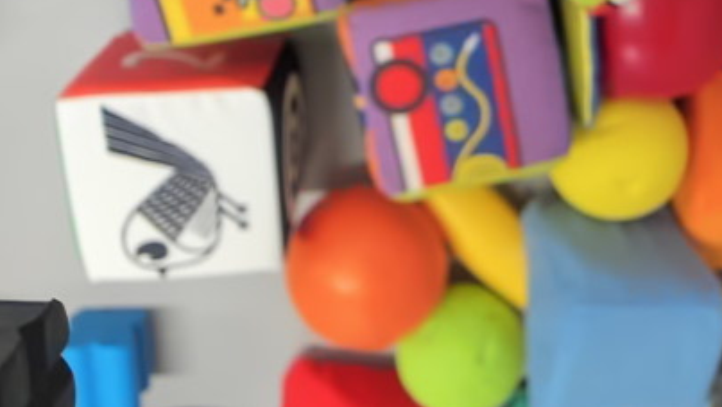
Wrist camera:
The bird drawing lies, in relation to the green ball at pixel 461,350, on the left side of it in the image.
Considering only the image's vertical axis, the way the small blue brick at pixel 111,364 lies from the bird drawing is down.
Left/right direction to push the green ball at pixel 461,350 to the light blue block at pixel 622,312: right.
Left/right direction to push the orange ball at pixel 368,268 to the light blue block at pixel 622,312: right.
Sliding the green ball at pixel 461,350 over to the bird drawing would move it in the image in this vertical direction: up.
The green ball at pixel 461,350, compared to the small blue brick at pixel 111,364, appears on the right side in the image.
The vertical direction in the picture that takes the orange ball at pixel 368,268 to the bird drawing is up.
